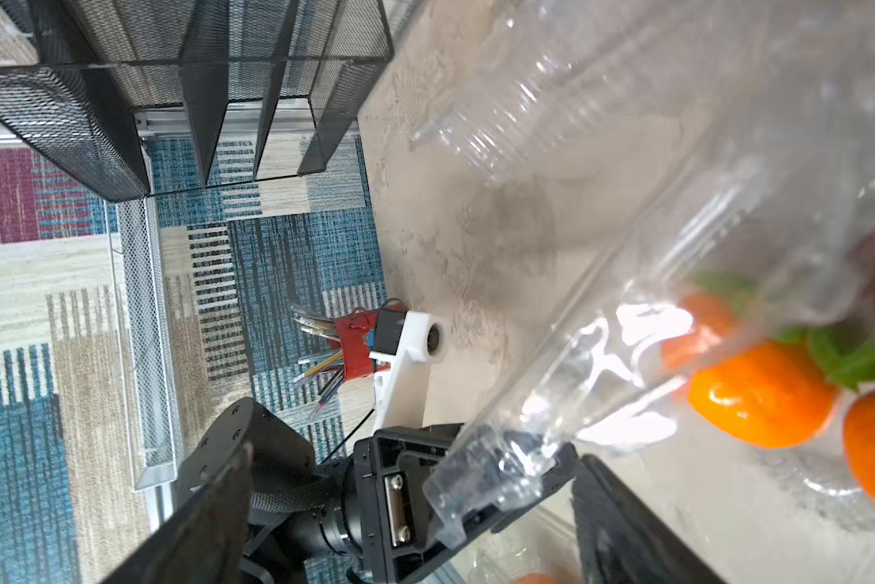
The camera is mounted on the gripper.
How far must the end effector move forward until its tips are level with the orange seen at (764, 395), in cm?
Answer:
About 4.6 cm
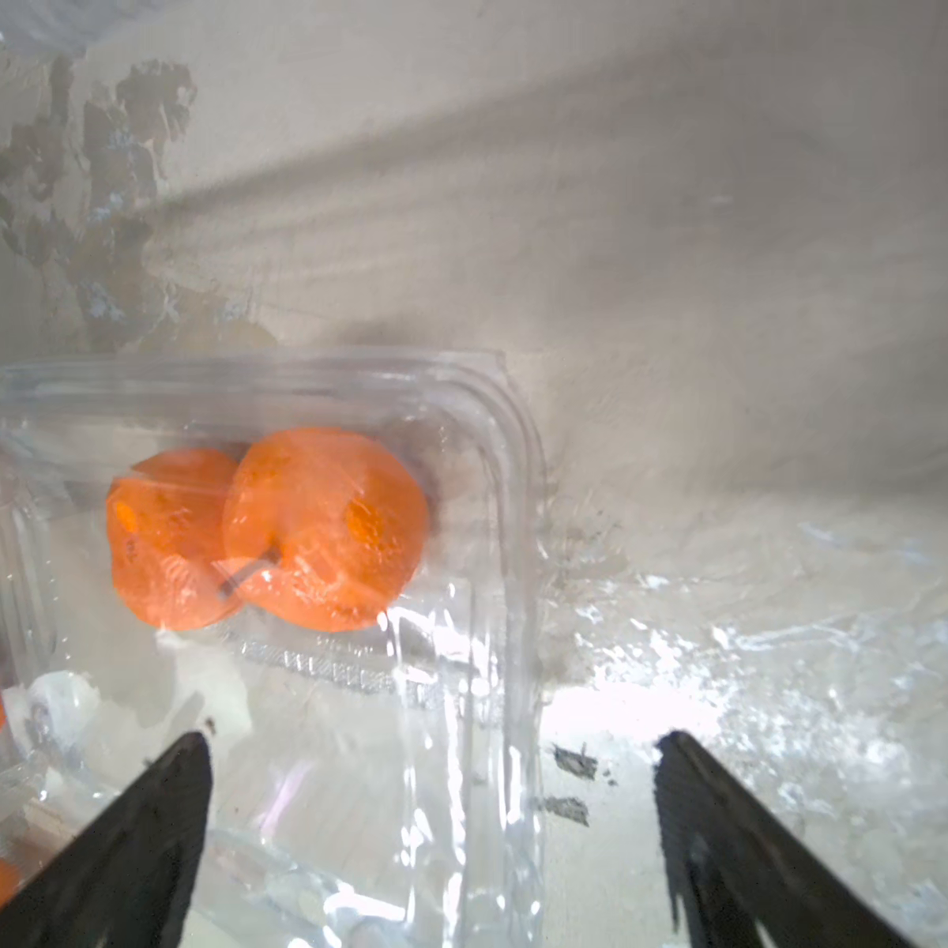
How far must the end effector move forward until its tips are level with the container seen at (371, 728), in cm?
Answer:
About 7.6 cm
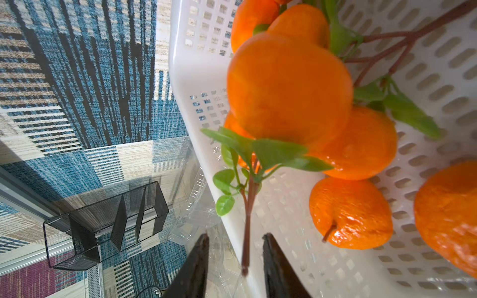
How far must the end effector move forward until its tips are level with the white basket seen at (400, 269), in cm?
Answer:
About 1.9 cm
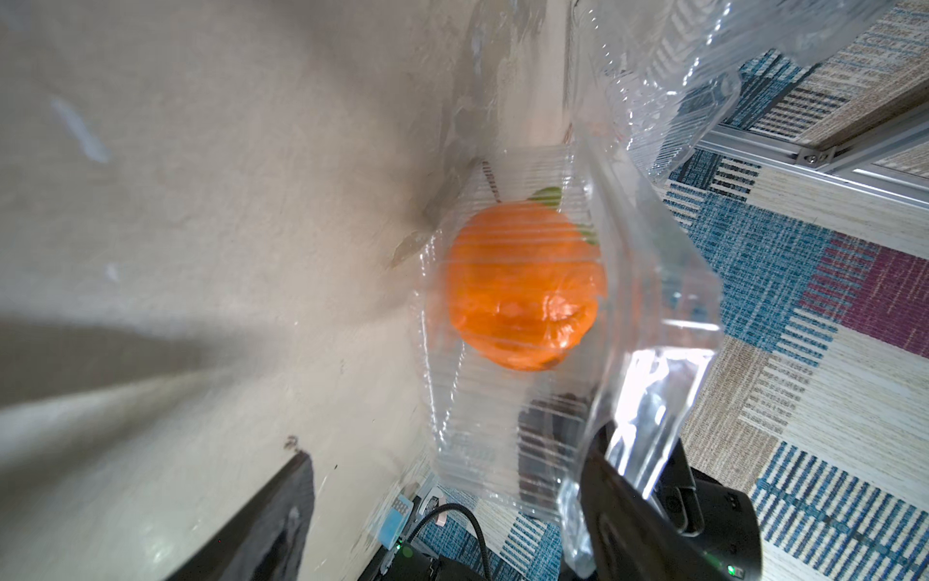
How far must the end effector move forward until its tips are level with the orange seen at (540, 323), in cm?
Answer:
About 4.1 cm
